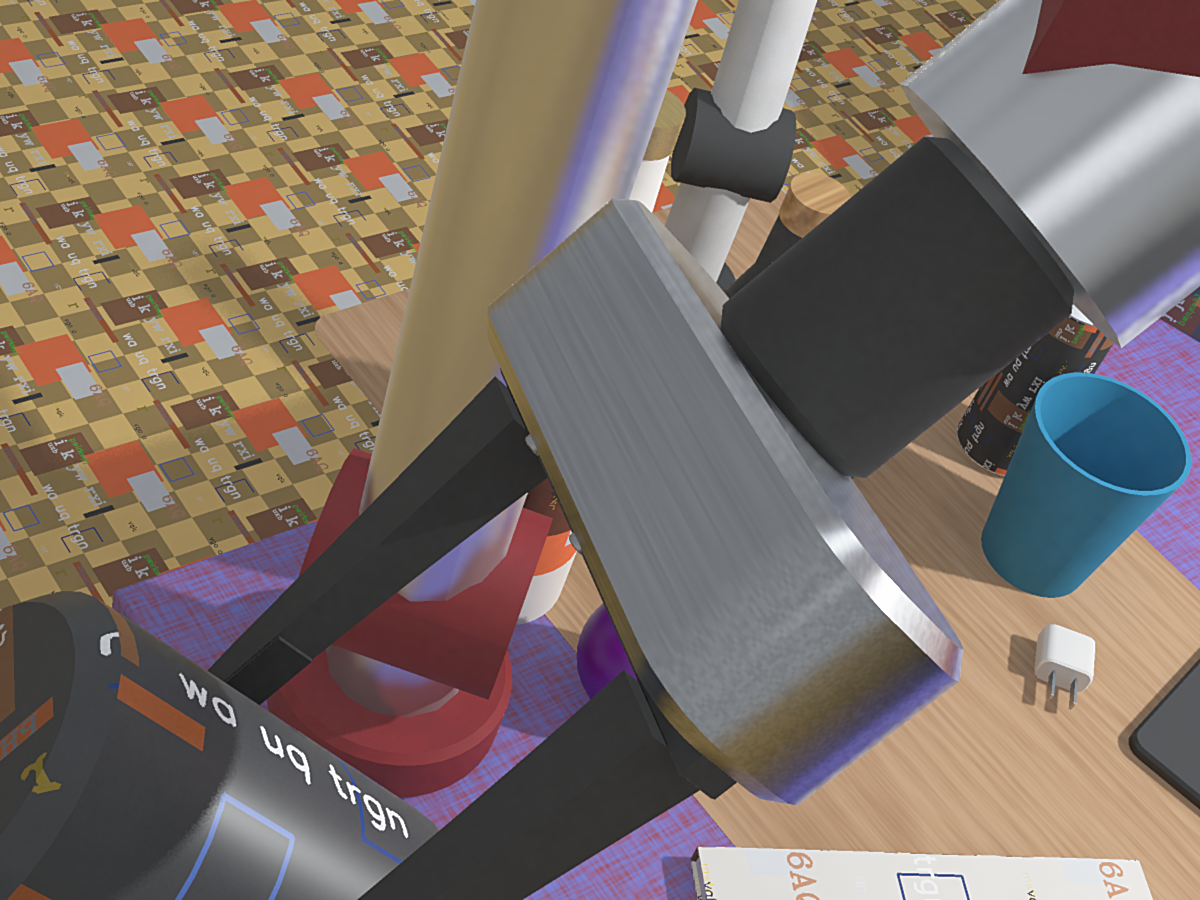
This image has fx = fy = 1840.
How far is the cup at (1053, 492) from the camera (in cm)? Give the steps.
Real size ≈ 12.8 cm
Endpoints: (987, 560), (1149, 397)
Apparent size = √((1149 - 987)² + (560 - 397)²) = 230 px
Distance from the camera = focal length · real size / apparent size = 1840 · 12.8 / 230 = 102.4 cm
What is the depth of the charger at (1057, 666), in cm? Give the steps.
Real size ≈ 3.1 cm
Endpoints: (1035, 664), (1093, 670)
Apparent size = √((1093 - 1035)² + (670 - 664)²) = 58 px
Distance from the camera = focal length · real size / apparent size = 1840 · 3.1 / 58 = 98.3 cm
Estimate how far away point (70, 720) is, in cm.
34.0
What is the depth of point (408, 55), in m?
2.318
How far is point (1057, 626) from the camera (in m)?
1.012
